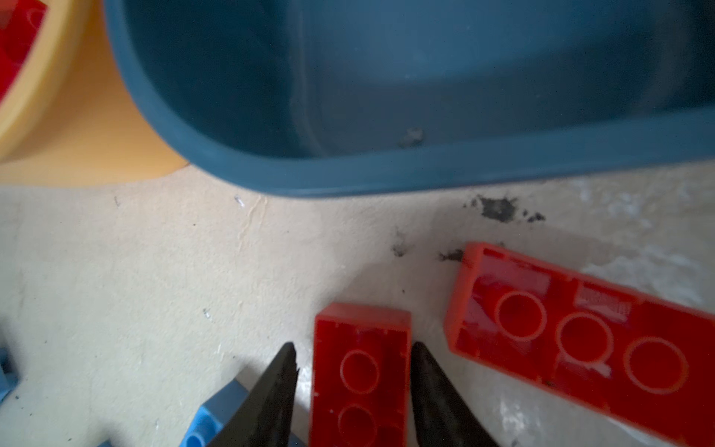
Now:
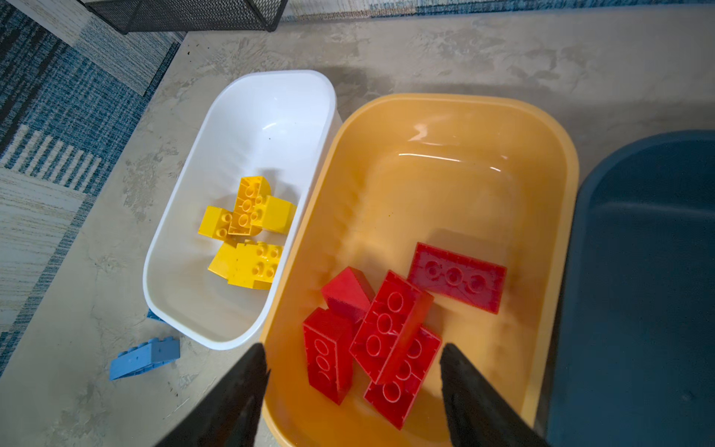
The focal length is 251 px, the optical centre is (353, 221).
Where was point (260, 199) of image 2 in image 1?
out of view
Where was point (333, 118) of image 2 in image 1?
out of view
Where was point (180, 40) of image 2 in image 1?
out of view
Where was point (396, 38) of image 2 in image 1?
out of view
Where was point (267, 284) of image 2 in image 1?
out of view
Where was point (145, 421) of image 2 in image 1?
out of view
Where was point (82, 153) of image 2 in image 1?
out of view
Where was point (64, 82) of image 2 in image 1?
out of view
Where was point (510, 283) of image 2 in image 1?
out of view
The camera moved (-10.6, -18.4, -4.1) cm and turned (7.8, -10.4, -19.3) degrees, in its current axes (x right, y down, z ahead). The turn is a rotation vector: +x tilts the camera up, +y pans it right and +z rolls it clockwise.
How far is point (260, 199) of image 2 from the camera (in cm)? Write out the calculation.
Match in image 1: out of view, so can't triangulate
Depth by eye ~ 26.7 cm
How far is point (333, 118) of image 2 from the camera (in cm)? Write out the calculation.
Match in image 1: out of view, so can't triangulate
Depth by eye ~ 21.9 cm
